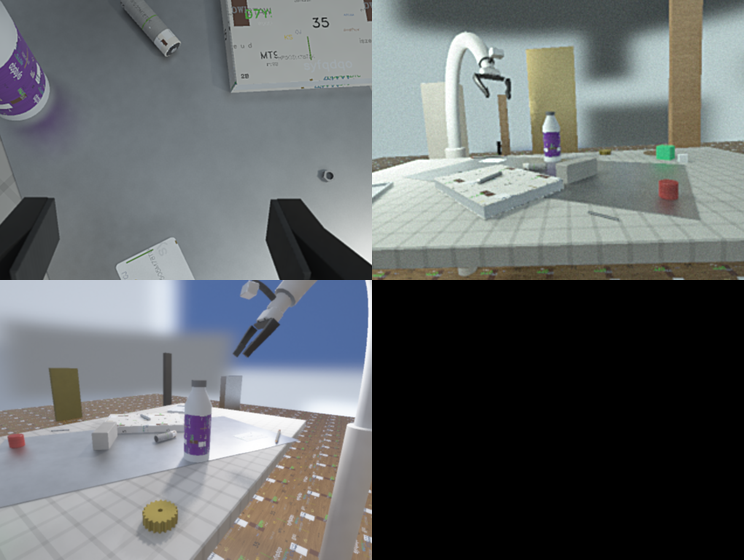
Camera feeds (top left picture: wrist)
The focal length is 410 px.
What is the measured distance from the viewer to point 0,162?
33.9 centimetres

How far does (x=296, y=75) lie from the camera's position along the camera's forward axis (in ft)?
1.19

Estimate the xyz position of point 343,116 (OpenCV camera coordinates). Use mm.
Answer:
(145, -22, 380)

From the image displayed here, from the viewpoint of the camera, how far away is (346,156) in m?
0.37

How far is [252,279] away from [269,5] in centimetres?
24.1

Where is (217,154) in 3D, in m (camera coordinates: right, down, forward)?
(0.028, 0.012, 0.359)

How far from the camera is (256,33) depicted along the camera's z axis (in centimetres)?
36.7

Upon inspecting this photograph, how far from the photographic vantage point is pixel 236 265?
339 mm

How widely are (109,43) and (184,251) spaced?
0.647 feet

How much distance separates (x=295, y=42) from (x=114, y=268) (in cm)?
25.1

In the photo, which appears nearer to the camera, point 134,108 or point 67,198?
point 67,198

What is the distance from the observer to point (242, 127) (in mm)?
367

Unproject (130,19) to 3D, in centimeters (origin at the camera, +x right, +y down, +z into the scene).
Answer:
(-5.2, -11.2, 38.0)

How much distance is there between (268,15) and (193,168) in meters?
0.15

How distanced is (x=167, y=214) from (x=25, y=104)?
0.15m

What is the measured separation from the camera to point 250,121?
36.9 centimetres

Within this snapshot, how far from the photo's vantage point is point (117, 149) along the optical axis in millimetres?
351

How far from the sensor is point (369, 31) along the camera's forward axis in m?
0.38

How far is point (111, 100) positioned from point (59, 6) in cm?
10.3
